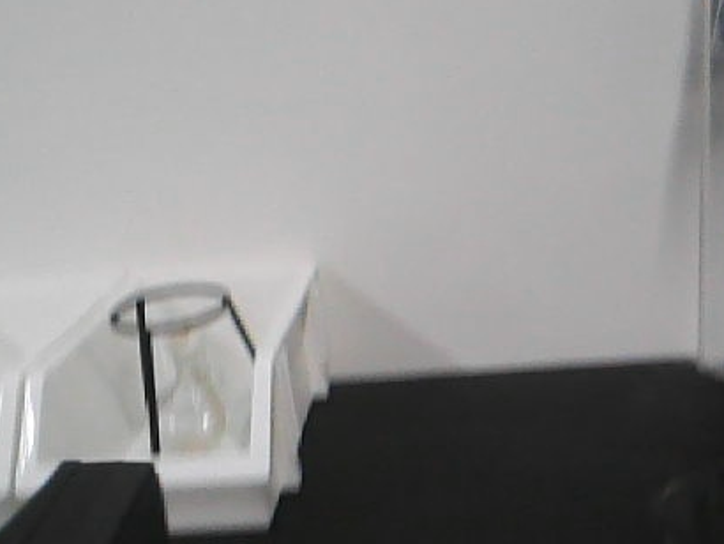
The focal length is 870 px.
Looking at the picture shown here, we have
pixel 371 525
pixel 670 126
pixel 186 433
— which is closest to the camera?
pixel 371 525

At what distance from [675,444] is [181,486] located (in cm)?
33.6

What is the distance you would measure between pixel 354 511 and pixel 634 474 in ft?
0.622

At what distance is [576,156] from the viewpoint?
0.680 meters

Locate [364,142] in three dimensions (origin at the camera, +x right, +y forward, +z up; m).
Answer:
(0.003, 0.692, 0.102)

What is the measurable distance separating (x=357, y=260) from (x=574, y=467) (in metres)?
0.247

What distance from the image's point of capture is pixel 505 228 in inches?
27.71

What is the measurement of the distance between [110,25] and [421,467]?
1.317ft

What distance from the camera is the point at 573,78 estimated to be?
66.1 centimetres

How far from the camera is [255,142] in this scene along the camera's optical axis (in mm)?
700

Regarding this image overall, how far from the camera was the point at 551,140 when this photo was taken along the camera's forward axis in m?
0.677

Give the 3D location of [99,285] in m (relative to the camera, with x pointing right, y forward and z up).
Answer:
(-0.216, 0.746, -0.011)

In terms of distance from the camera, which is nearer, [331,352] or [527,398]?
[527,398]

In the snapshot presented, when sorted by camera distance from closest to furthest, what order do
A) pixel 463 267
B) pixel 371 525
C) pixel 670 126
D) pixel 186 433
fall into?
pixel 371 525
pixel 186 433
pixel 670 126
pixel 463 267

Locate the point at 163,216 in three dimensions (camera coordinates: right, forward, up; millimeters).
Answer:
(-160, 727, 45)

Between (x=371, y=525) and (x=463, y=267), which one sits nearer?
(x=371, y=525)

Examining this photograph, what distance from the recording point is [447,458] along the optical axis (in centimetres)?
61.9

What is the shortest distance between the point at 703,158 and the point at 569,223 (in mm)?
115

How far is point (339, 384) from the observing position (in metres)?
0.746

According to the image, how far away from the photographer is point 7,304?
2.473ft

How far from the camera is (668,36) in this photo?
2.117 feet

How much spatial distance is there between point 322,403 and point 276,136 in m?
0.217
